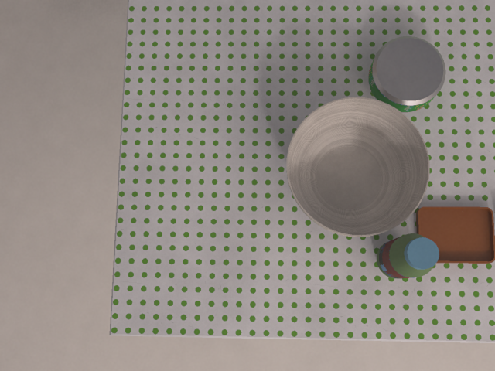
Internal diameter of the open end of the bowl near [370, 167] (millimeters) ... 148 millimetres
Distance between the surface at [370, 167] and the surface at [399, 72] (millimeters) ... 115 millimetres
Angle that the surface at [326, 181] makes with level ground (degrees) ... 0°
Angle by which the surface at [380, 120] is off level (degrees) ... 67°
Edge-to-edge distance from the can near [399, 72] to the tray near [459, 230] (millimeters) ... 115 millimetres
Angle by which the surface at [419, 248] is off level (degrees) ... 0°
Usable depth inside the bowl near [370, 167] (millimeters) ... 71 millimetres
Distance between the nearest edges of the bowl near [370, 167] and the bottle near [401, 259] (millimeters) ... 11 millimetres
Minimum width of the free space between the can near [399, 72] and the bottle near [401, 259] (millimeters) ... 153 millimetres
